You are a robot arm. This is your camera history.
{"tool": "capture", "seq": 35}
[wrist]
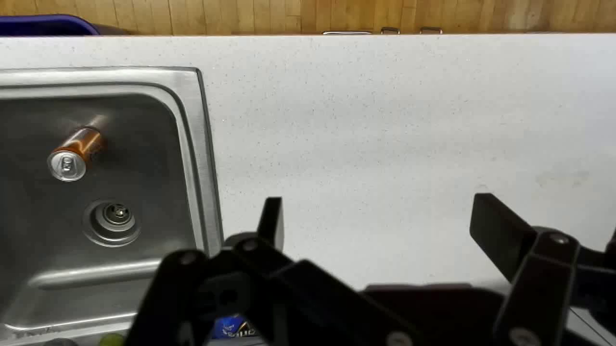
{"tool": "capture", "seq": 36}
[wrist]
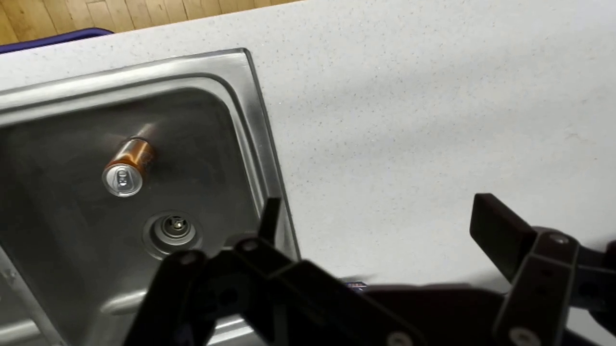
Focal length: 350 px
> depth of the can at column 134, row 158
547 millimetres
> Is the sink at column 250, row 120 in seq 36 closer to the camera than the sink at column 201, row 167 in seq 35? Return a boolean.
true
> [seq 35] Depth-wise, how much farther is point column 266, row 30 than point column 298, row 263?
1249 millimetres
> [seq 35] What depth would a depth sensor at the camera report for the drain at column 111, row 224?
761 millimetres
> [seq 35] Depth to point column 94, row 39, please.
479 millimetres
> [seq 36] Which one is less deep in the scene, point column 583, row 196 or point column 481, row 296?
point column 481, row 296
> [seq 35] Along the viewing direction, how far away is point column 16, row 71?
463 millimetres
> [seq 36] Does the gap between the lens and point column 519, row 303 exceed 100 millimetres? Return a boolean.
false
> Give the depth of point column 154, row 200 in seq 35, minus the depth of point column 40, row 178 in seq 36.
135 millimetres
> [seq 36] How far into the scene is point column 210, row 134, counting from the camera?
624 millimetres
